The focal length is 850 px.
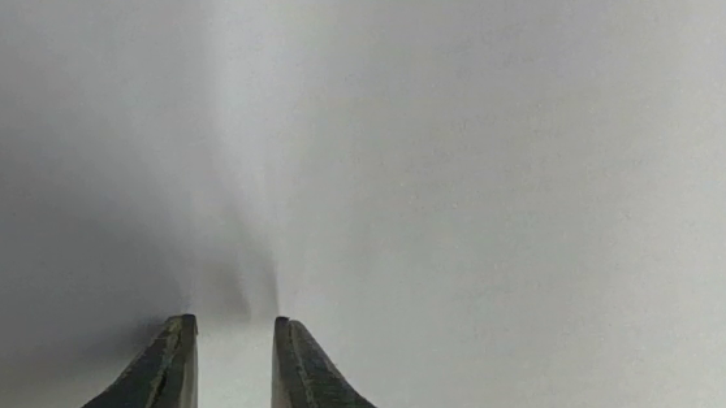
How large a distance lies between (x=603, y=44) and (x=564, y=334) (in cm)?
6.3

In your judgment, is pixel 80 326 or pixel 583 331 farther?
pixel 583 331

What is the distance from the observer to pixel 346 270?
0.565 feet

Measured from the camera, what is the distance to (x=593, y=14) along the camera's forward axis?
0.18 meters

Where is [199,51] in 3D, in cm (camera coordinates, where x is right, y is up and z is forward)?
(-2.4, 2.2, 12.1)

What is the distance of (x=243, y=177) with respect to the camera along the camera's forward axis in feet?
0.46

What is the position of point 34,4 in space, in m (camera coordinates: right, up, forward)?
(-0.039, 0.024, 0.097)

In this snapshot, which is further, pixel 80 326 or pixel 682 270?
pixel 682 270

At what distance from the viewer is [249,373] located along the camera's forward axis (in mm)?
163

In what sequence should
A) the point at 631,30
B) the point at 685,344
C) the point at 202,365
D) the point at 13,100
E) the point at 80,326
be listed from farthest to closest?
the point at 685,344, the point at 631,30, the point at 202,365, the point at 80,326, the point at 13,100

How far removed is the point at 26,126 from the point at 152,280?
38mm

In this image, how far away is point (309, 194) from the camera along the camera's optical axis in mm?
154

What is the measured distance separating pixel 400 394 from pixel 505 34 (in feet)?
0.27

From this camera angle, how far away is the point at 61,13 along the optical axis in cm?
10.0

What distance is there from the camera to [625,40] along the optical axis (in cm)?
18.0

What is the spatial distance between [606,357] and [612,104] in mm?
57

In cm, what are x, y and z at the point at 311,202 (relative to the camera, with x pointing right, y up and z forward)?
(-1.0, 0.0, 15.6)

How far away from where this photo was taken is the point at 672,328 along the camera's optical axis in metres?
0.20

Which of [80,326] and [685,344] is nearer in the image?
[80,326]

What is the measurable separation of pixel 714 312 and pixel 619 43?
6.8cm

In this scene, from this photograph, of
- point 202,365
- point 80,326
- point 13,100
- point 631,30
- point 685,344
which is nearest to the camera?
point 13,100

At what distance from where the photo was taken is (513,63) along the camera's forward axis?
0.17 meters

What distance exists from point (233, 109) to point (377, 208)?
0.157 ft
